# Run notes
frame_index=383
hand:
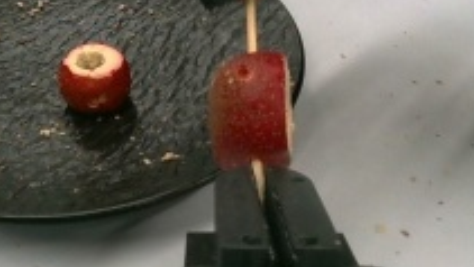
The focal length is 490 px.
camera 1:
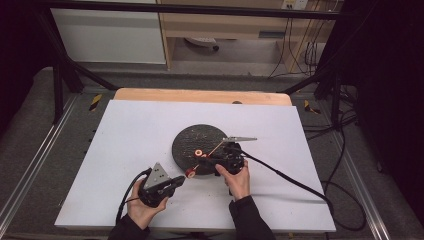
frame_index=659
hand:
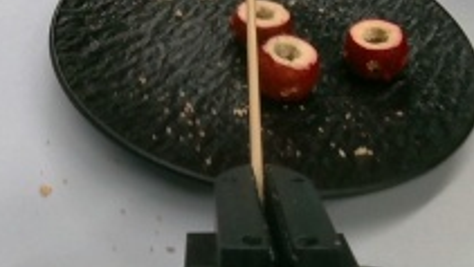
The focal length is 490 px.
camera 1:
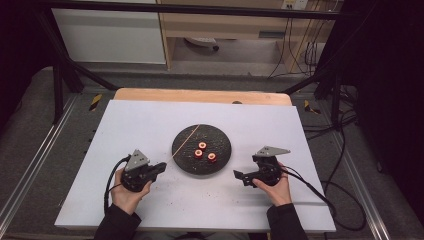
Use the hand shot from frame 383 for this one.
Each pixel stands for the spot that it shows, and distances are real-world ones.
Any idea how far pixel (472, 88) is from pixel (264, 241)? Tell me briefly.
Pixel (472, 88) and pixel (264, 241) sit about 8.6 inches from each other.

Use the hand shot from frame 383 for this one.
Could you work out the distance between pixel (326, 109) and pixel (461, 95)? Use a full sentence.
In the real scene, pixel (326, 109) and pixel (461, 95) are separated by 2.8 inches, point to point.

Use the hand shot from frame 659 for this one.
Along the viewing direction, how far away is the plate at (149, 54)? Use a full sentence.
Seen from the camera, the plate at (149, 54) lies at a depth of 9.5 inches.

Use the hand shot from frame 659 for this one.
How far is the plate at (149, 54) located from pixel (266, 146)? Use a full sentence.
The direct distance between the plate at (149, 54) and pixel (266, 146) works out to 3.1 inches.

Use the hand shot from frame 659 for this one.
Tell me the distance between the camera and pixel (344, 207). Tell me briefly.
Pixel (344, 207) appears at a camera distance of 8.1 inches.

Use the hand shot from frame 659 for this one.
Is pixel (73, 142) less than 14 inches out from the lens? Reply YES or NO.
YES.

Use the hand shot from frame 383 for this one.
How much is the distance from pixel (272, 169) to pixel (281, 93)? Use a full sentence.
Measured point to point, pixel (272, 169) and pixel (281, 93) are 0.6 inches apart.

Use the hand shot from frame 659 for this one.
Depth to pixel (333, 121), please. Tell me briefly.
Looking through the camera, pixel (333, 121) is about 8.8 inches away.

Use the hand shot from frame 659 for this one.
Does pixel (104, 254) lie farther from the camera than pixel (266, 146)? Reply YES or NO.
NO.

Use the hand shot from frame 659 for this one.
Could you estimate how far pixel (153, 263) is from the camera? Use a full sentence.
Seen from the camera, pixel (153, 263) lies at a depth of 6.9 inches.

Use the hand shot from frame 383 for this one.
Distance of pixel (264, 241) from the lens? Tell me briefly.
The camera's distance to pixel (264, 241) comes out to 3.1 inches.

